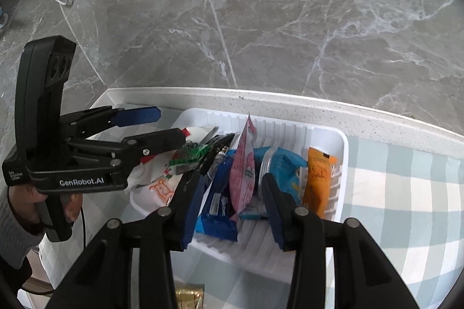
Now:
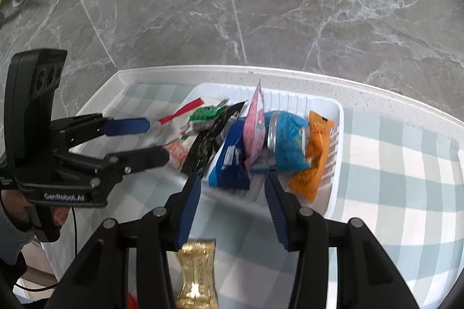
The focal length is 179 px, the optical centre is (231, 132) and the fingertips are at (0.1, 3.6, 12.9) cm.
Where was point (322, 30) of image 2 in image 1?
[326, 47]
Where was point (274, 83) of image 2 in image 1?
[268, 110]
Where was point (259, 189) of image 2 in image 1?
[249, 237]
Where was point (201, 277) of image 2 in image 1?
out of view
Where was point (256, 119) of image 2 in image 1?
[244, 165]
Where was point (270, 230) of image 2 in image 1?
[260, 279]
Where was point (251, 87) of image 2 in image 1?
[242, 115]
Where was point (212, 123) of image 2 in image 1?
[196, 164]
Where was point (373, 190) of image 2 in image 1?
[375, 232]
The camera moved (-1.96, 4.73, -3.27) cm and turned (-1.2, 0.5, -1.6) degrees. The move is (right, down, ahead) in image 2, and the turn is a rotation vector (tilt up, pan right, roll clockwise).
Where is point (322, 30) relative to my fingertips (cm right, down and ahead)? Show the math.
Match in image 1: (326, 47)
Lens distortion: too large to triangulate
Estimated depth ≈ 19.7 cm
Right of the camera ≈ 12.8 cm
Down from the camera ≈ -14.4 cm
From the fingertips = (right, down, depth) − fingertips = (12.8, -14.4, 19.7) − (0.1, 3.6, 12.9) = (12.7, -18.0, 6.8) cm
If I closed now, would that point be between the fingertips? no
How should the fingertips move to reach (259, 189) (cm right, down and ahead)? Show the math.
Match in image 1: (249, 237)
Lens distortion: too large to triangulate
Estimated depth ≈ 22.2 cm
Right of the camera ≈ 3.6 cm
Down from the camera ≈ 7.5 cm
From the fingertips = (right, down, depth) − fingertips = (3.6, 7.5, 22.2) − (0.1, 3.6, 12.9) = (3.5, 3.9, 9.3) cm
If I closed now, would that point be between the fingertips? no
